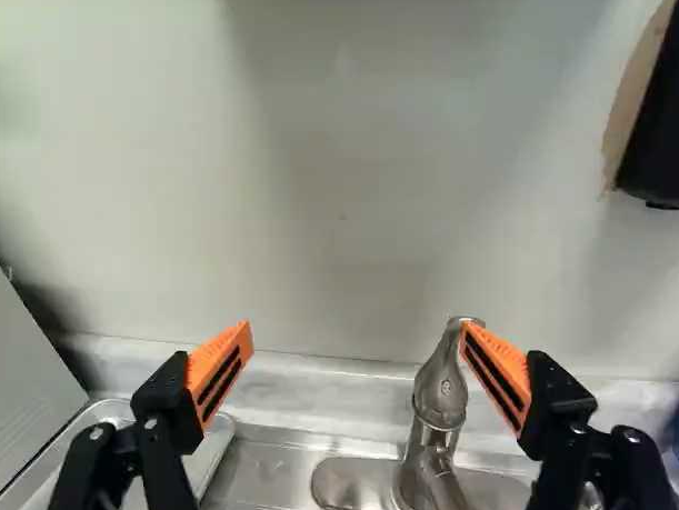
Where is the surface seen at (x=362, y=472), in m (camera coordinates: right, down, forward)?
(0.029, 0.273, 0.317)

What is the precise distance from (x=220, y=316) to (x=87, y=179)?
21.6 centimetres

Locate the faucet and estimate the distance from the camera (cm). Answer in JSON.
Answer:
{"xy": [438, 393], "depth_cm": 21.7}

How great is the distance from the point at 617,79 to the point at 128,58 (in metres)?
0.413

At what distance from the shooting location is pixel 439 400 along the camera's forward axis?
0.709 feet

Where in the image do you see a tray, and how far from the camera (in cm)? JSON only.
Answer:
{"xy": [213, 450], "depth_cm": 34.9}

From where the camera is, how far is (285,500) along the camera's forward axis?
302 millimetres

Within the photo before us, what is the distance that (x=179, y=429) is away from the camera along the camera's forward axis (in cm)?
11.1

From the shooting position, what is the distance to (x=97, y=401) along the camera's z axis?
40.1 centimetres

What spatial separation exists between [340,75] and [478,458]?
0.468 meters

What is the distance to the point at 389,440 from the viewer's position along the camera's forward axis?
35.6 cm

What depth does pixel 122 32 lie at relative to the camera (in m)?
0.241

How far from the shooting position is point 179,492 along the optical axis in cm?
8.2

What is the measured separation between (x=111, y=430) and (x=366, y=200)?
0.240 metres

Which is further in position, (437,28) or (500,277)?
(500,277)

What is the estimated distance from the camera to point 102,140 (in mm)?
288

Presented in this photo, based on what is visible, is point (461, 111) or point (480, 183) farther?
point (480, 183)

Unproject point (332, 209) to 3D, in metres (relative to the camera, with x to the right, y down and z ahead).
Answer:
(-0.007, -0.047, 0.282)
